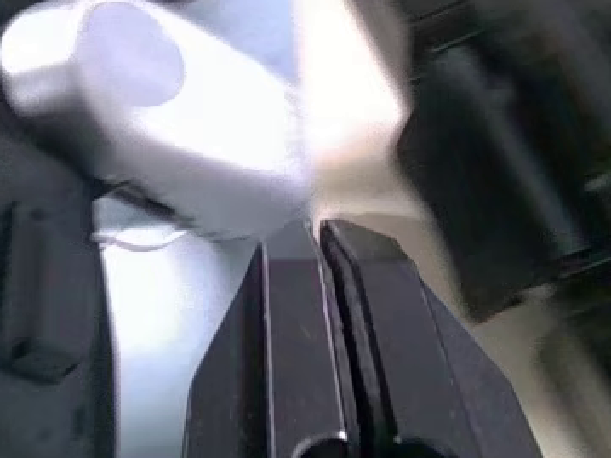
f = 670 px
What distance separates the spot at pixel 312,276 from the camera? 7.8cm
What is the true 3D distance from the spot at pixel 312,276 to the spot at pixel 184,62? 28.3cm
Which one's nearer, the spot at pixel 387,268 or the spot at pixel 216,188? the spot at pixel 387,268
